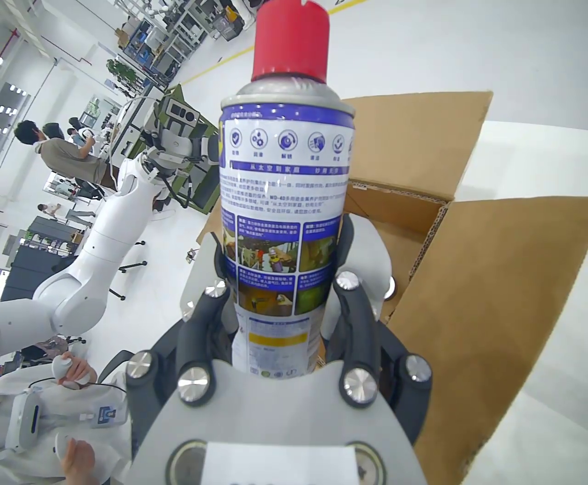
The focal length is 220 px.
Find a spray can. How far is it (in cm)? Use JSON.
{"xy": [286, 130], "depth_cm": 7.8}
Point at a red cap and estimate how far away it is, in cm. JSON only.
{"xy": [292, 31], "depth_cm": 7.9}
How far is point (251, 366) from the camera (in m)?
0.114
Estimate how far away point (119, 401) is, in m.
0.688
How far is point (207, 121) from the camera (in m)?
1.673
